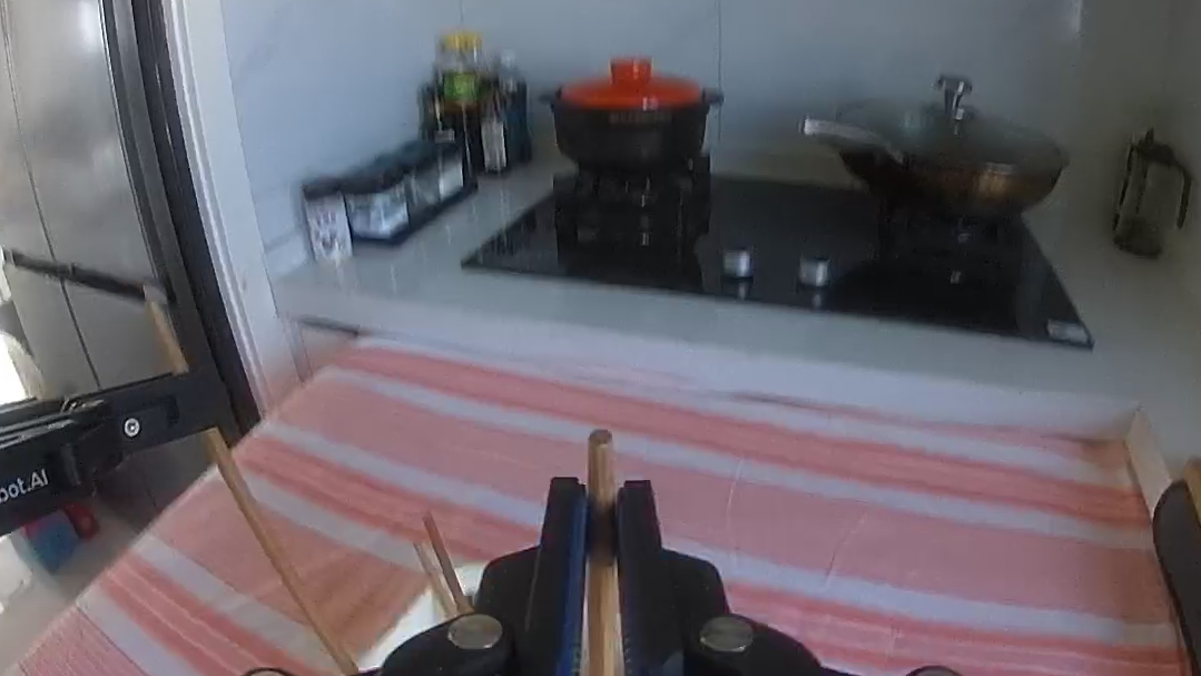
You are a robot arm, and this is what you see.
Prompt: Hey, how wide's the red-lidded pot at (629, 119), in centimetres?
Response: Probably around 20.2cm.

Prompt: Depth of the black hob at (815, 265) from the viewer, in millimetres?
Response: Approximately 734mm.

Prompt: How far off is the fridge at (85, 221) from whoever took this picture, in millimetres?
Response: Close to 877mm.

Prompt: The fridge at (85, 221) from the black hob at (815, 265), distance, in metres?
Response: Straight line: 1.087m.

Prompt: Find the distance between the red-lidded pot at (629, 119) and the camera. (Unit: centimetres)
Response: The depth is 82.8cm.

